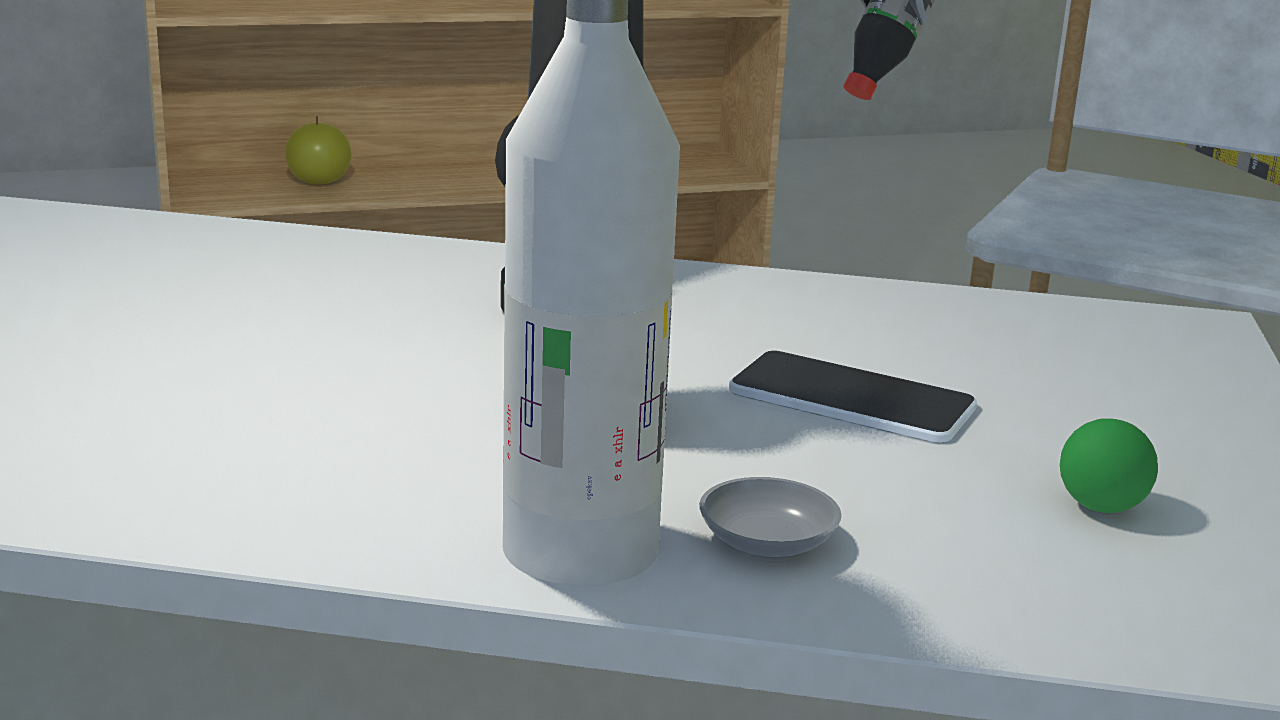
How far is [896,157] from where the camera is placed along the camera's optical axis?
13.501 ft

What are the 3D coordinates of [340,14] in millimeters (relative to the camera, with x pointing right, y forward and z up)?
(-356, 1846, 411)

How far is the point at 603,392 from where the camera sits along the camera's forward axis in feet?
2.60

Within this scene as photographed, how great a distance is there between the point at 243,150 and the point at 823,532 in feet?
4.60

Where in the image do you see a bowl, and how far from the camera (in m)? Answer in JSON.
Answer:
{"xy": [769, 515], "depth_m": 0.907}

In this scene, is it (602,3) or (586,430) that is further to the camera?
(586,430)

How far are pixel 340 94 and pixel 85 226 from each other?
0.75 meters

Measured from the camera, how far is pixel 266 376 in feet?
3.53

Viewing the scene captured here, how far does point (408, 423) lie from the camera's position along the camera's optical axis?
1.01m

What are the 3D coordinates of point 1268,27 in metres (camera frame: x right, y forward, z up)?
(0.845, 2.085, 0.447)

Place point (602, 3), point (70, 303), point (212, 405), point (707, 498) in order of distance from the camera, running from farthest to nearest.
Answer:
point (70, 303) > point (212, 405) > point (707, 498) > point (602, 3)

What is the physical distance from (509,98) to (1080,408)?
48.47 inches

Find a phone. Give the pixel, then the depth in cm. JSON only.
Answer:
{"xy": [855, 396], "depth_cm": 106.4}

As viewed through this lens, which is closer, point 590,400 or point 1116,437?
point 590,400

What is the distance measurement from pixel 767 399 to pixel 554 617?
0.31 metres

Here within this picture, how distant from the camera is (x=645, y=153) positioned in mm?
754

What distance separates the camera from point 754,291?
1.28m

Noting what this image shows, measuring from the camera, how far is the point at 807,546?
852 mm

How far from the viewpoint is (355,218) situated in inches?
84.15
